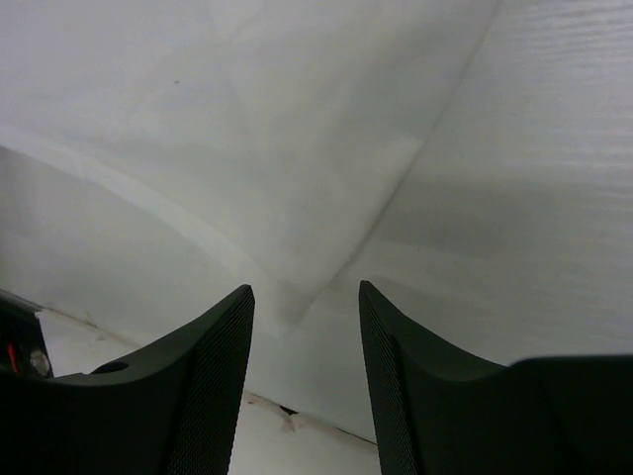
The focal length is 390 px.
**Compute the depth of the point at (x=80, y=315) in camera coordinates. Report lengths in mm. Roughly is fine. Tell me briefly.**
Looks like 315 mm.

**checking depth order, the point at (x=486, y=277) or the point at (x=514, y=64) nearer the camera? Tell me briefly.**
I'd say the point at (x=514, y=64).

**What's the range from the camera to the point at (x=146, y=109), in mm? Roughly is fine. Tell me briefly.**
217 mm, roughly.

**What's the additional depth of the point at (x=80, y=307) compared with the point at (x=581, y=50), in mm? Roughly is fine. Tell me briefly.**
That's about 197 mm.

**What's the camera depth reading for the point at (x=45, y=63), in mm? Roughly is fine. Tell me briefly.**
258 mm.

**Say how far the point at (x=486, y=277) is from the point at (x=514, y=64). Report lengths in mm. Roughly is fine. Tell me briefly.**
About 73 mm.

